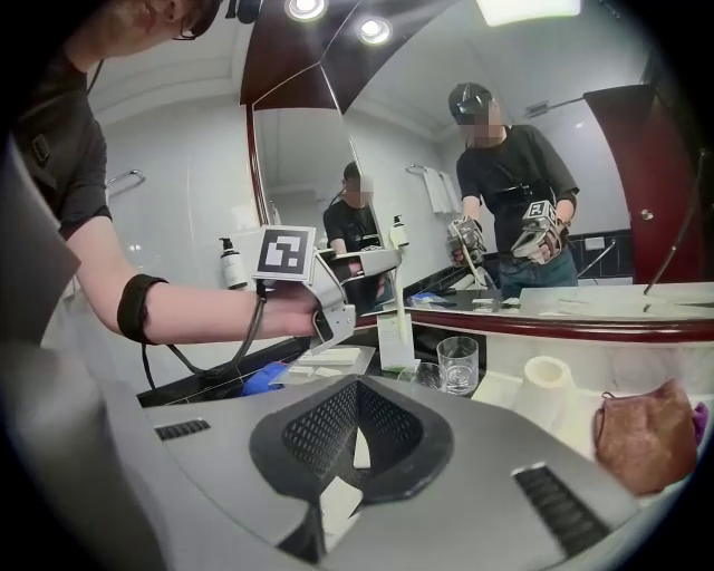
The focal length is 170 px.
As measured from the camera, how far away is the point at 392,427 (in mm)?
71

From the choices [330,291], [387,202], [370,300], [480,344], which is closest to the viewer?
[330,291]

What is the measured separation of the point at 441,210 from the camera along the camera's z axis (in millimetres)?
1087

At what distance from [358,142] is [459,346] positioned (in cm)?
108.7

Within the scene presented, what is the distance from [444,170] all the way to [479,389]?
1814mm

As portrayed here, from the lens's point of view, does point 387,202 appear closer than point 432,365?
No

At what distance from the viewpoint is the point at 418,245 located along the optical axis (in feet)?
3.250

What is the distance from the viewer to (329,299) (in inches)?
6.94

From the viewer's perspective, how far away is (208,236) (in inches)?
17.03

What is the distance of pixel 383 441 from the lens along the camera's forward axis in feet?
0.248

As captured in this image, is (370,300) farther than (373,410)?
Yes

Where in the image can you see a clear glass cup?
(457, 363)

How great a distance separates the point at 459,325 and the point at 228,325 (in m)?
0.393

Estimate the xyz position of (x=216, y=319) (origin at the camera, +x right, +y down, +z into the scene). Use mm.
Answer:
(-161, 34, 155)

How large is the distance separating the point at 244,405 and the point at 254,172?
74.5 centimetres

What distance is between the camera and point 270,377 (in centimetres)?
45.0

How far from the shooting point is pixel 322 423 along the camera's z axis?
72mm

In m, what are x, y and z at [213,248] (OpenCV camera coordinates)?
(-0.480, -0.137, 0.444)
